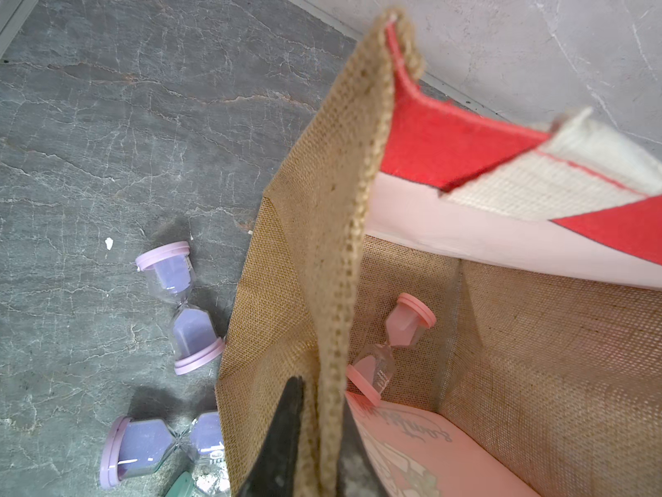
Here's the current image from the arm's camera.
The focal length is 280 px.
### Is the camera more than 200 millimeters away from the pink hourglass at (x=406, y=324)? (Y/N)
Y

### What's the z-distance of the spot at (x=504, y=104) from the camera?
411 millimeters

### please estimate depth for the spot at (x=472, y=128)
62 millimeters

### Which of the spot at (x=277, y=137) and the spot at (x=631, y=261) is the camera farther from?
the spot at (x=277, y=137)

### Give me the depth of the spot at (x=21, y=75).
236 millimeters

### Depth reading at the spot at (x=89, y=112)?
251 millimeters

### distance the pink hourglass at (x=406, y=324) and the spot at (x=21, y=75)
447 millimeters

